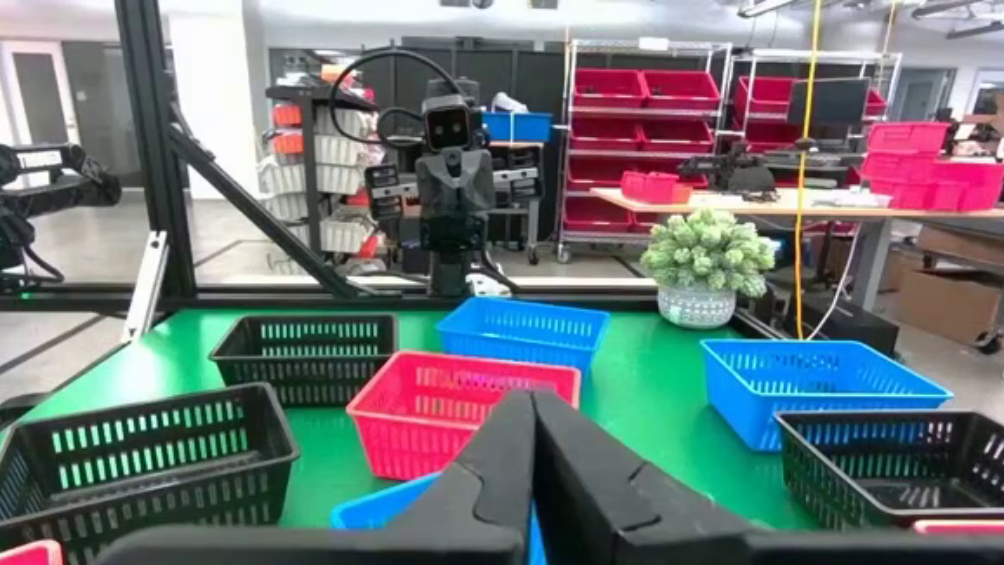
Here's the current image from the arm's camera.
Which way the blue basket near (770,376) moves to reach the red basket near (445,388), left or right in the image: left.
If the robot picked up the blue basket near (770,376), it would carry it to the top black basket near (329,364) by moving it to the left in the frame.
